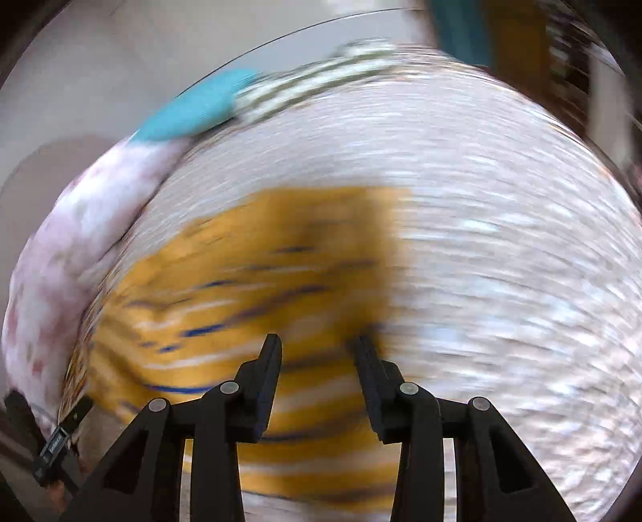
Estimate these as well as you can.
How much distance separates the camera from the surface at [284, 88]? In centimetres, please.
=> The estimated depth of the surface at [284, 88] from the camera is 46.1 centimetres.
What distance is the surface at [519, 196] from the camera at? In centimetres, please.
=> Along the camera's viewing axis, the surface at [519, 196] is 15.6 centimetres out.
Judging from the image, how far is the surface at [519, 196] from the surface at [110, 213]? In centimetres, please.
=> The actual distance between the surface at [519, 196] and the surface at [110, 213] is close to 76.9 centimetres.
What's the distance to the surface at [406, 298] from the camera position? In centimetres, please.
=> Looking through the camera, the surface at [406, 298] is about 16.0 centimetres away.
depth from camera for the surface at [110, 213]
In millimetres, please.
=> From the viewpoint of this photo, the surface at [110, 213] is 446 millimetres away.
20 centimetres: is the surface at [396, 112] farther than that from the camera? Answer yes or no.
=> Yes
